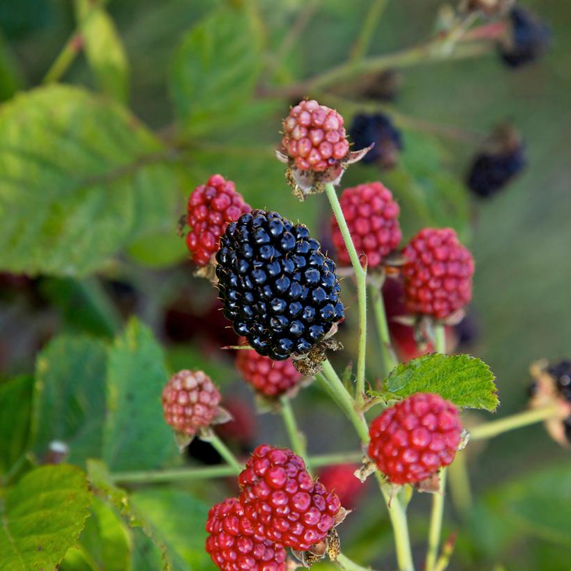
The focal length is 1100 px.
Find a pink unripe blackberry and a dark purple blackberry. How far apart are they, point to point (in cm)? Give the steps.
Pink unripe blackberry: pixel (286, 499), depth ~ 17.1 cm
Dark purple blackberry: pixel (276, 285), depth ~ 17.1 cm
Difference in the image plane ~ 3.3 cm
Depth difference = 17.1 - 17.1 = 0.0 cm
Straight-line distance = sqrt(difference in the image plane**2 + depth difference**2) = sqrt(3.3**2 + 0.0**2) = 3.3 cm
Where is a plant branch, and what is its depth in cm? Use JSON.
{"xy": [360, 289], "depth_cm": 17.4}
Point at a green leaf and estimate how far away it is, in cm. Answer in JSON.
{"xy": [136, 404], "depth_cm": 23.2}
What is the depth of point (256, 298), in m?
0.171
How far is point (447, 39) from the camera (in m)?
0.269
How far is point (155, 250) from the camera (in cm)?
29.1
